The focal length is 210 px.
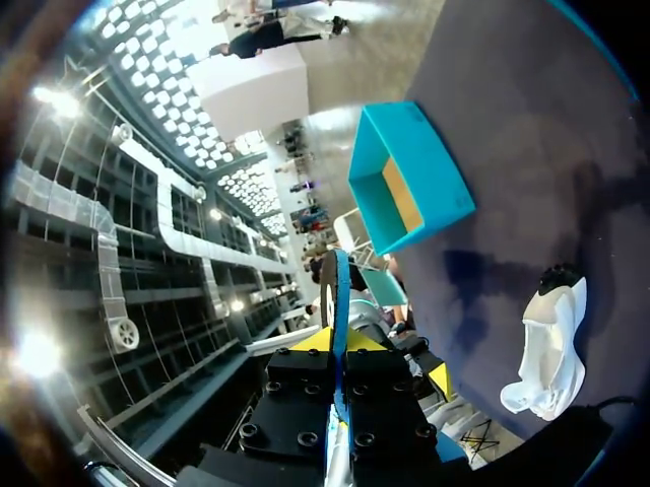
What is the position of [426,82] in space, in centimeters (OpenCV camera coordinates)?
(19.0, -36.5, 33.3)

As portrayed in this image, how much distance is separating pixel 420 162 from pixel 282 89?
5.57 metres

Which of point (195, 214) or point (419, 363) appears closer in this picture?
point (419, 363)

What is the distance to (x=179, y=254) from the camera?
4.66 metres

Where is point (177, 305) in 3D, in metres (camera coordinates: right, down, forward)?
(-4.319, 1.510, 4.368)

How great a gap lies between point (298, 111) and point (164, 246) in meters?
5.17

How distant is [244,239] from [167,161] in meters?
4.15

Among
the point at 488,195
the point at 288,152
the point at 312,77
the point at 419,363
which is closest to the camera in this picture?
the point at 419,363

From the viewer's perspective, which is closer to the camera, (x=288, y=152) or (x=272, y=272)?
(x=288, y=152)

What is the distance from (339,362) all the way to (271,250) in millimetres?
8189

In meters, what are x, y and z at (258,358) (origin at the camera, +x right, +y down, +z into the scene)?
(-2.906, 3.944, 6.610)

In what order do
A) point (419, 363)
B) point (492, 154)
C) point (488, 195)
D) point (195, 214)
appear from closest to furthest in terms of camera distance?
point (419, 363) < point (492, 154) < point (488, 195) < point (195, 214)

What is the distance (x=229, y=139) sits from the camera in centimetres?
512.0

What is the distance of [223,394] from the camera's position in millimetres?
4409

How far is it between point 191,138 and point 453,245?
25.097 ft

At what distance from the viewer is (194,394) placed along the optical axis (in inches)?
140.38

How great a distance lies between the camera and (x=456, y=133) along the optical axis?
0.34 meters

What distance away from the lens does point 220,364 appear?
5017 mm

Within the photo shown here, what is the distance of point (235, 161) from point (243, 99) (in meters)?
3.21

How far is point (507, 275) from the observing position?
0.32 meters

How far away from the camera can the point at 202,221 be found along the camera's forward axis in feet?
20.94

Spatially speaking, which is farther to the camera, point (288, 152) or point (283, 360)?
point (288, 152)

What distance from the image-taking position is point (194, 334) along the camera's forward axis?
4.66m
